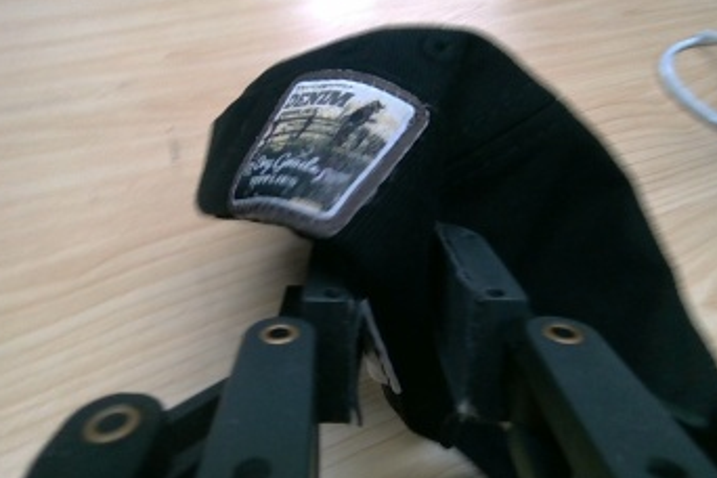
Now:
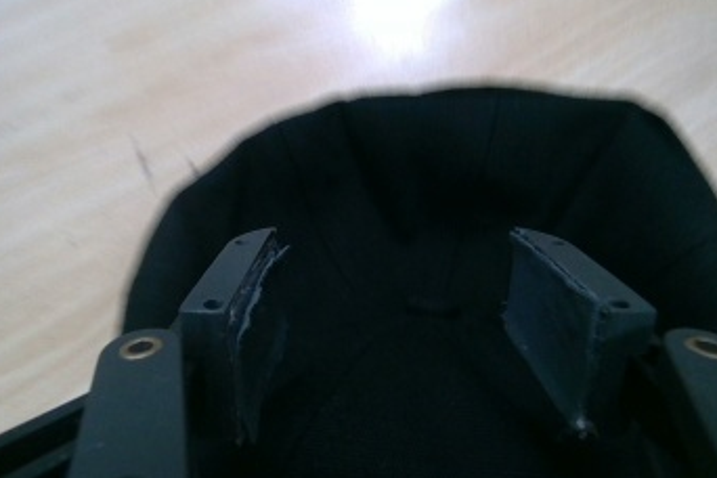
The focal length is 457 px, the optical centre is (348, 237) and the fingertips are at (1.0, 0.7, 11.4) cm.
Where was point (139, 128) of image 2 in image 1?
[176, 120]
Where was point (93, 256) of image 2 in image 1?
[110, 214]
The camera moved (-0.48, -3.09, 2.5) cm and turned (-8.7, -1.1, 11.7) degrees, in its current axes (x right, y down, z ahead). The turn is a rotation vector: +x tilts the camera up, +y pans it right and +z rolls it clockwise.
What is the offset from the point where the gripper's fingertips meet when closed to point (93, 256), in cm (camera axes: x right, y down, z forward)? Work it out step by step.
Match in image 1: (110, 214)
Lens distortion: small
Without the rotation = (110, 214) rotated by (8.7, 1.1, -11.7) degrees = (112, 193)
Shift in y = 193 - 256 = -63 px
Pixels from centre = 193 - 237 = -44 px
Depth = (focal length * move down - pixels from centre * move ahead) / shift = (457 * (-3.09) - (-44) * 2.5) / (-63) = (-1412.13 - (-110)) / (-63) = -1302.13 / (-63) = 20.7 cm
Right of the camera = (x - centre x) * depth / focal length = (93 - 348) * 20.7 / 457 = -11.6 cm
Down from the camera = (y - centre y) * depth / focal length = (256 - 237) * 20.7 / 457 = 0.9 cm
From the fingertips = (right, down, depth) - fingertips = (-11.6, 0.9, 20.7) - (1.0, 0.7, 11.4) = (-12.6, 0.2, 9.3) cm
Between the fingers? no
